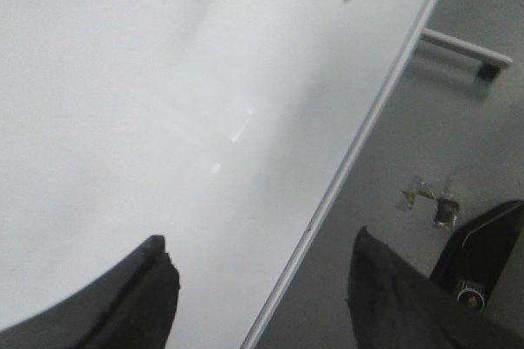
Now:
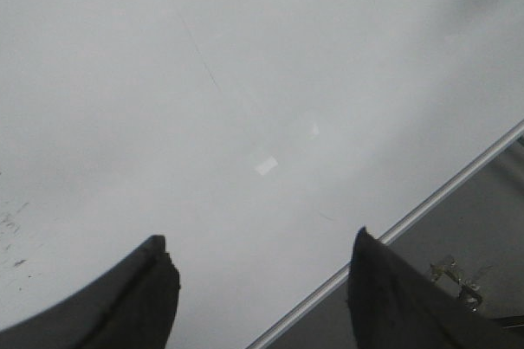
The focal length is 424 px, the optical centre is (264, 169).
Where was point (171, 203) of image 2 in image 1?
[82, 281]
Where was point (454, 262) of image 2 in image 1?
[422, 181]
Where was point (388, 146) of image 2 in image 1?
[282, 129]
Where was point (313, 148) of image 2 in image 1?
[207, 165]
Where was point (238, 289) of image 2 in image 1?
[196, 321]
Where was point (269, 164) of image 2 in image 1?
[168, 199]
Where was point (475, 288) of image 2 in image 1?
[450, 197]
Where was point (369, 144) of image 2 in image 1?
[262, 136]
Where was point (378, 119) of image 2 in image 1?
[260, 110]
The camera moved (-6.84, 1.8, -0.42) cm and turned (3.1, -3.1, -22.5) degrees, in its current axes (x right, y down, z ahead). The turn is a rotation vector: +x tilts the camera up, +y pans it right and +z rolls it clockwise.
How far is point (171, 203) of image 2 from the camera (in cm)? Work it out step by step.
In image 1: (82, 281)
Lens distortion: small
Without the rotation = (82, 281) rotated by (-3.1, 3.1, 22.5) degrees = (74, 229)
Shift in x = 74 - 171 = -97 px
Pixels from centre = 74 - 264 = -190 px
Depth = (focal length · move right - pixels from centre · move ahead) / shift = (424 · (-6.84) - (-190) · (-0.42)) / (-97) = (-2900.16 - 79.8) / (-97) = -2979.96 / (-97) = 30.7 cm
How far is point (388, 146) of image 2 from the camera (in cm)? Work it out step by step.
In image 1: (282, 129)
Lens distortion: small
Without the rotation = (282, 129) rotated by (-3.1, 3.1, 22.5) degrees = (314, 166)
Shift in x = 314 - 388 = -74 px
Pixels from centre = 314 - 264 = 50 px
Depth = (focal length · move right - pixels from centre · move ahead) / shift = (424 · (-6.84) - 50 · (-0.42)) / (-74) = (-2900.16 - (-21)) / (-74) = -2879.16 / (-74) = 38.9 cm
